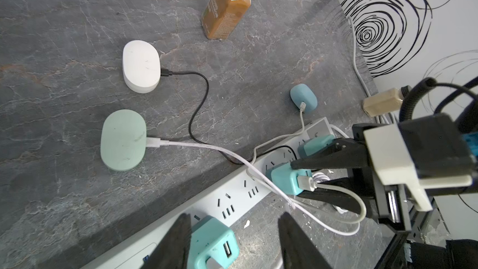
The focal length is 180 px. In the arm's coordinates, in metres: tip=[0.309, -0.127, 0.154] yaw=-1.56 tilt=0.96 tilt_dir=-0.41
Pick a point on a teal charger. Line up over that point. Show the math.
Teal charger: pixel (214, 243)
Where the gripper would land: (168, 203)
Error right in the image ≈ 0.031 m
Error up in the image ≈ -0.029 m
Image right, in the arm's axes = (cos(yaw), sin(yaw)) = (cos(-1.56), sin(-1.56)) = (0.011, -1.000)
Image up, in the arm's axes = (-sin(yaw), cos(yaw)) = (1.000, 0.011)
Move = error right × image right + error up × image up = 0.031 × (0.011, -1.000) + (-0.029) × (1.000, 0.011) = (-0.029, -0.031) m
Target = tip + move = (0.309, -0.127) + (-0.029, -0.031) = (0.280, -0.158) m
Length of the move = √((-0.029)² + (-0.031)²) = 0.042 m
Lined up to begin with (within 0.02 m)? 0.042 ≥ 0.02, so no
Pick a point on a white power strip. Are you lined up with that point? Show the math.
White power strip: pixel (236, 195)
Where the gripper would land: (168, 203)
Error right in the image ≈ 0.080 m
Error up in the image ≈ 0.007 m
Image right, in the arm's axes = (cos(yaw), sin(yaw)) = (cos(-1.56), sin(-1.56)) = (0.011, -1.000)
Image up, in the arm's axes = (-sin(yaw), cos(yaw)) = (1.000, 0.011)
Move = error right × image right + error up × image up = 0.080 × (0.011, -1.000) + 0.007 × (1.000, 0.011) = (0.008, -0.080) m
Target = tip + move = (0.309, -0.127) + (0.008, -0.080) = (0.317, -0.207) m
Length of the move = √(0.008² + (-0.080)²) = 0.080 m
Lined up (within 0.02 m)? 0.080 ≥ 0.02, so no
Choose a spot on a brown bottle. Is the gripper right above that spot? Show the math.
Brown bottle: pixel (229, 3)
Where the gripper would land: (168, 203)
Error right in the image ≈ 0.035 m
Error up in the image ≈ 0.237 m
Image right, in the arm's axes = (cos(yaw), sin(yaw)) = (cos(-1.56), sin(-1.56)) = (0.011, -1.000)
Image up, in the arm's axes = (-sin(yaw), cos(yaw)) = (1.000, 0.011)
Move = error right × image right + error up × image up = 0.035 × (0.011, -1.000) + 0.237 × (1.000, 0.011) = (0.237, -0.032) m
Target = tip + move = (0.309, -0.127) + (0.237, -0.032) = (0.546, -0.159) m
Length of the move = √(0.237² + (-0.032)²) = 0.239 m
Lined up (within 0.02 m)? 0.239 ≥ 0.02, so no
